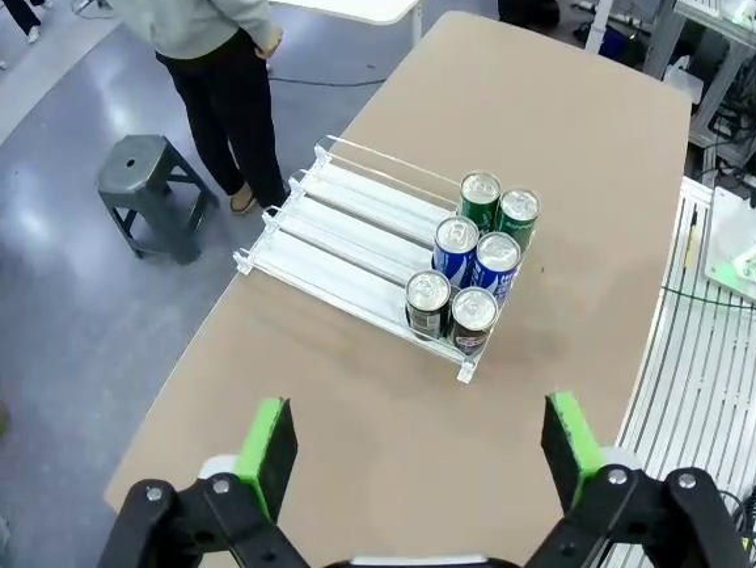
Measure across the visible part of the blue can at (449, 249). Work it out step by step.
Actual span ≈ 4.8 cm
Opposite edges: (435, 246), (475, 255)
Apparent span = √((475 - 435)² + (255 - 246)²) = 41 px
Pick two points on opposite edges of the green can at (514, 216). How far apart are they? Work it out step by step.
Actual span ≈ 4.9 cm
Opposite edges: (498, 211), (535, 223)
Apparent span = √((535 - 498)² + (223 - 211)²) = 39 px
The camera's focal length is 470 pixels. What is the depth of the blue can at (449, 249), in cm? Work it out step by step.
Distance = focal length × actual span / apparent span = 470 × 4.8 / 41 = 55.0 cm
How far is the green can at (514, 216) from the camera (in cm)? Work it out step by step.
Distance = focal length × actual span / apparent span = 470 × 4.9 / 39 = 59.1 cm
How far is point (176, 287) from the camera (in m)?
1.630
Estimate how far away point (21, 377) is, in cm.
141.1
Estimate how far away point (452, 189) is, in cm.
75.0
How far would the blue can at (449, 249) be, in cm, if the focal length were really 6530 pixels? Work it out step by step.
Distance = focal length × actual span / apparent span = 6530 × 4.8 / 41 = 764.5 cm
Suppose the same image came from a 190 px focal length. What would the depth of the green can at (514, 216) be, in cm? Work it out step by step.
Distance = focal length × actual span / apparent span = 190 × 4.9 / 39 = 23.9 cm
